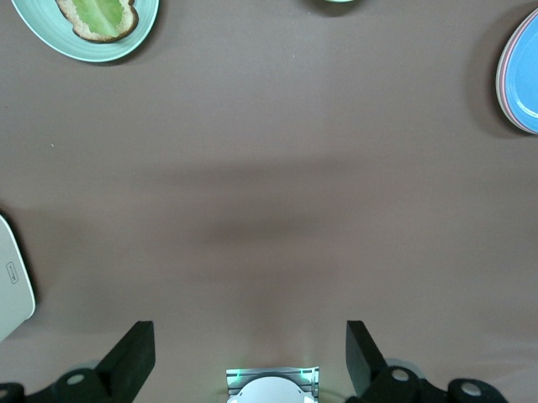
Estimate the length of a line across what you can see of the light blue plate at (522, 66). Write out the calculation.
Actual size ≈ 13.0 cm
Edges: (521, 33), (521, 124)
Apparent size = 124 - 33 = 91 px
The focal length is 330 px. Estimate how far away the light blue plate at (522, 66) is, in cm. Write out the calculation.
Depth = focal length × actual size / apparent size = 330 × 13.0 / 91 = 47.1 cm
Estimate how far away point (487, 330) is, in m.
0.659
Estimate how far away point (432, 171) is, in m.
0.548
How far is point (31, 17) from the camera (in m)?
0.445
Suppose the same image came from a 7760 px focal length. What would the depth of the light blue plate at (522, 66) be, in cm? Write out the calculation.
Depth = focal length × actual size / apparent size = 7760 × 13.0 / 91 = 1108.6 cm
